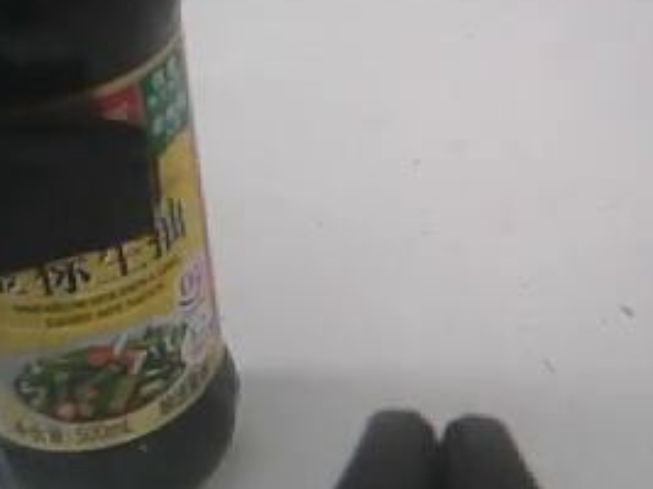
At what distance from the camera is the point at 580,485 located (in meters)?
0.320

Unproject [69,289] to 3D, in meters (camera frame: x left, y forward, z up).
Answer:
(0.053, 0.257, -0.009)

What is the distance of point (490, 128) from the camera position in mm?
452

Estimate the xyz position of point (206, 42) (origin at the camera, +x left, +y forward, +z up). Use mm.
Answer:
(51, 517, 86)

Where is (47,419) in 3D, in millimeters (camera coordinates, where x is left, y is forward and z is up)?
(61, 279, -39)

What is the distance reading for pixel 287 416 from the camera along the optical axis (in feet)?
1.140

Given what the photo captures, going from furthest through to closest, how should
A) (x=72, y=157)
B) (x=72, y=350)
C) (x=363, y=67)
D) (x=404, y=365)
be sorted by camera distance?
(x=363, y=67)
(x=404, y=365)
(x=72, y=350)
(x=72, y=157)

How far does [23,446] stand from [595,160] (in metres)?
0.234

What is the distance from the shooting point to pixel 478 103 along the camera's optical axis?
46.6 centimetres

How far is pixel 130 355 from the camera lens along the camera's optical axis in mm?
273

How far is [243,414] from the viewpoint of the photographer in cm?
34.9

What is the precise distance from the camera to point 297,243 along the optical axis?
1.334 ft

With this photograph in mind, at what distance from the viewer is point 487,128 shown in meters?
0.452

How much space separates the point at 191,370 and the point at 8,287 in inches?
2.05

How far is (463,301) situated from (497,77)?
0.443 ft

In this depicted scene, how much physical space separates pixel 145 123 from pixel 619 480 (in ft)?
0.537

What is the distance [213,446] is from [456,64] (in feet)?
0.768

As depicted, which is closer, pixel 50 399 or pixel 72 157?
pixel 72 157

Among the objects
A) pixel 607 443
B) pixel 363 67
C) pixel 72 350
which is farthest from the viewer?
pixel 363 67

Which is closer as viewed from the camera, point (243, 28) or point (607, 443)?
point (607, 443)

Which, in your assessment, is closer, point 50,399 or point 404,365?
point 50,399

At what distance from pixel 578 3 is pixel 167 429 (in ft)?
1.022

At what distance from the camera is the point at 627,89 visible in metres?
0.467
